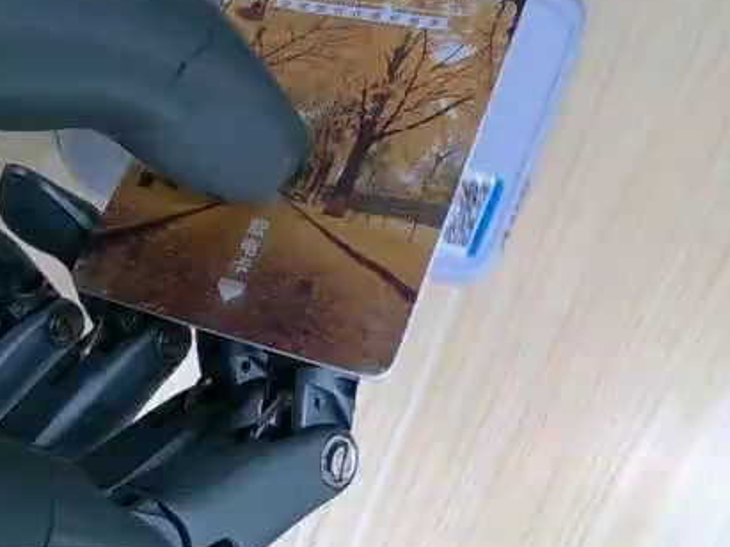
What distance separates the surface at (624, 20) from the camera? Report lengths in cm. -> 25.0 centimetres
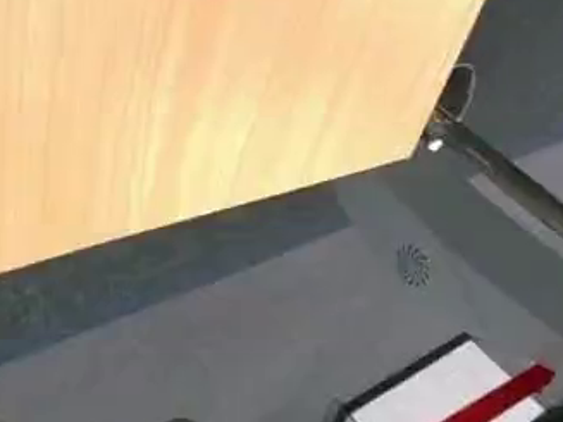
What distance separates the surface at (357, 145) from the camera? Report lengths in cm. -> 59.9 centimetres
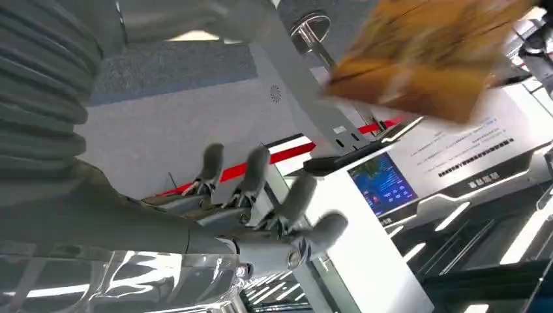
What distance separates the surface at (420, 143) from the camera? Report lengths in cm. -> 611.6 centimetres
